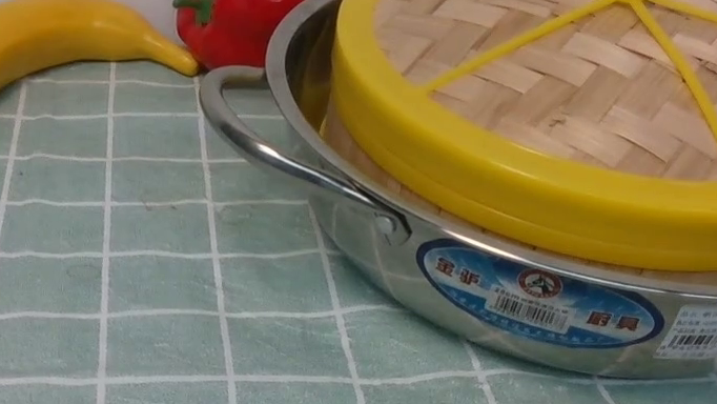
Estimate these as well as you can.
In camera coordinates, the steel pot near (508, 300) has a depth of 30.9 centimeters.
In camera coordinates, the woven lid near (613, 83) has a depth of 34.5 centimeters.
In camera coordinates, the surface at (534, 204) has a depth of 29.7 centimeters.
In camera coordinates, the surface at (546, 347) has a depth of 32.1 centimeters.
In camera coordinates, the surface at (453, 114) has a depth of 31.4 centimeters.
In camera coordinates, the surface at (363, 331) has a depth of 35.0 centimeters.
